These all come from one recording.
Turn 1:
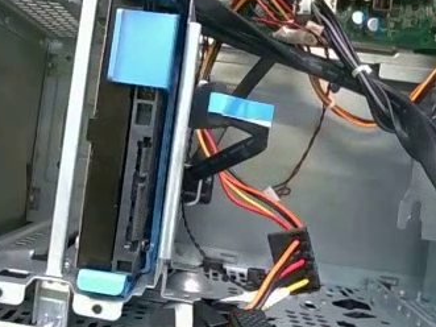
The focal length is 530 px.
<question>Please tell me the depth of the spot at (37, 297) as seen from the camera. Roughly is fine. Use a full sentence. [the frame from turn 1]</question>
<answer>The distance between the lens and the spot at (37, 297) is 0.18m.</answer>
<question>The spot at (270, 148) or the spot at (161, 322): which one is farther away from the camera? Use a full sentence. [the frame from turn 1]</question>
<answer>Looking at the spot at (270, 148) and the spot at (161, 322), the one further back is the spot at (270, 148).</answer>
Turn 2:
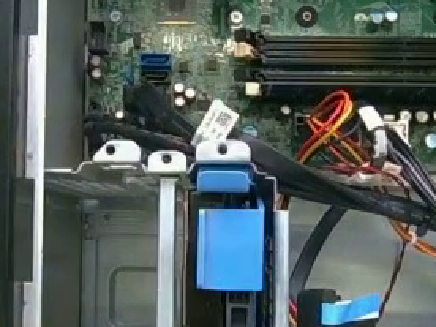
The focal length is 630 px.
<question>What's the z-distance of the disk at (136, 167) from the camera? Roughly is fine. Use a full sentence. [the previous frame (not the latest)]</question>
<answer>The range from the camera to the disk at (136, 167) is 0.19m.</answer>
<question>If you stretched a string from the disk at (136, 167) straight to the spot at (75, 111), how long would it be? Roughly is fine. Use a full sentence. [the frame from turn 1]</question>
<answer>The actual distance between the disk at (136, 167) and the spot at (75, 111) is close to 0.03m.</answer>
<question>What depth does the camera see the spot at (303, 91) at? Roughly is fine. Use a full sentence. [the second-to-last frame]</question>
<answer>From the lens, the spot at (303, 91) is about 0.34m away.</answer>
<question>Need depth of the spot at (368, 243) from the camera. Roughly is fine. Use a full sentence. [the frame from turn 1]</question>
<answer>Along the camera's viewing axis, the spot at (368, 243) is 0.34m out.</answer>
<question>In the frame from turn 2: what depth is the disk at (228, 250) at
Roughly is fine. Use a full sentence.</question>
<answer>The depth of the disk at (228, 250) is 0.20m.</answer>
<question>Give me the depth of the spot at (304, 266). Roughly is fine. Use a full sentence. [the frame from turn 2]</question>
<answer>The scene depth at the spot at (304, 266) is 0.31m.</answer>
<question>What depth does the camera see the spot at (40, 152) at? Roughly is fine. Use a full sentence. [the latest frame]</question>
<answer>Measured from the camera, the spot at (40, 152) is 0.19m away.</answer>
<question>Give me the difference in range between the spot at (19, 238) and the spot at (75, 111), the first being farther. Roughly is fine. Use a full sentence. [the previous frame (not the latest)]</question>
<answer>Measured from the camera, the spot at (19, 238) sits behind the spot at (75, 111) by 0.07m.</answer>
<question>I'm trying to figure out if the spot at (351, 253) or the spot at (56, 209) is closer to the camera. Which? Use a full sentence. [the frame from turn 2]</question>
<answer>Depth-wise, of the spot at (351, 253) and the spot at (56, 209), the nearer is the spot at (56, 209).</answer>
